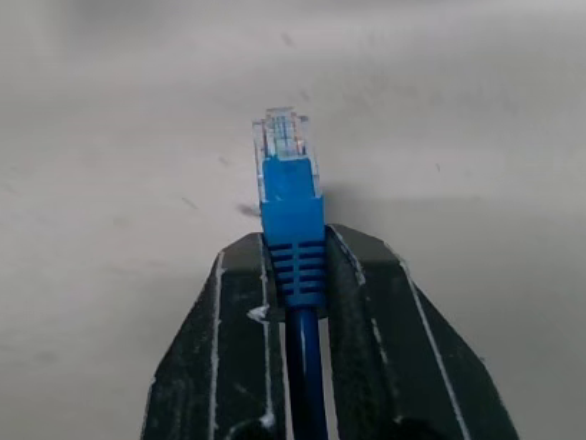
Give me the range from the camera to pixel (439, 138). Its depth is about 136mm.
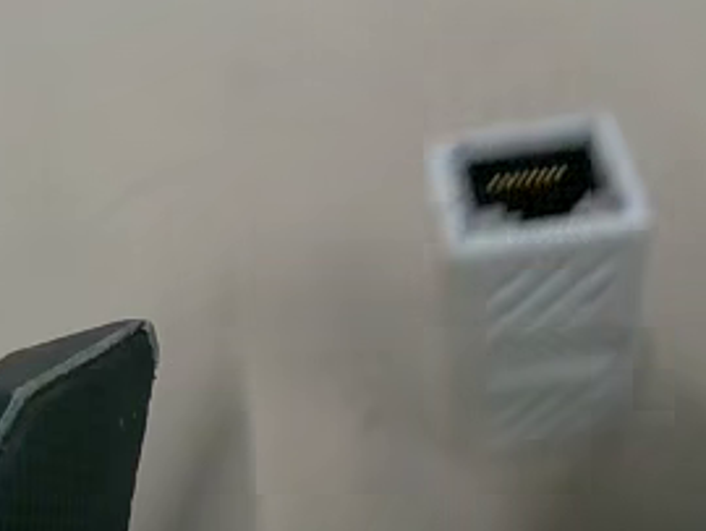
Give me the range from the camera to pixel (440, 189). Its depth is about 106mm.
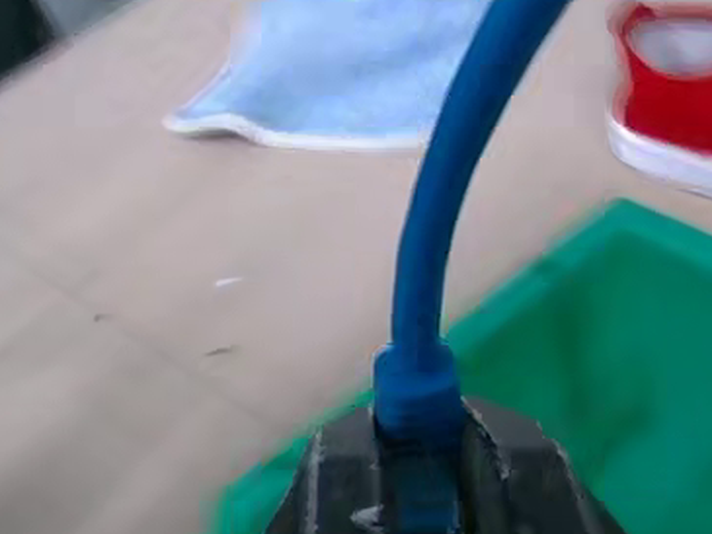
Give me the range from the camera to pixel (593, 505). Its depth is about 70mm.
